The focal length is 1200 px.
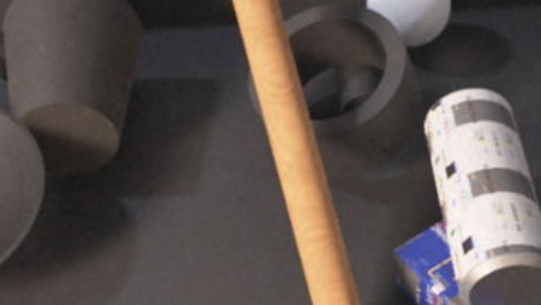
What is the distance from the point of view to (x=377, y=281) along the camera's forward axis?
704 millimetres

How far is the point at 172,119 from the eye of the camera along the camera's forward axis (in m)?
0.804

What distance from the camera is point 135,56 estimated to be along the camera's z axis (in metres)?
0.780

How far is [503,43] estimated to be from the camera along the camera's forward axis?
842 mm
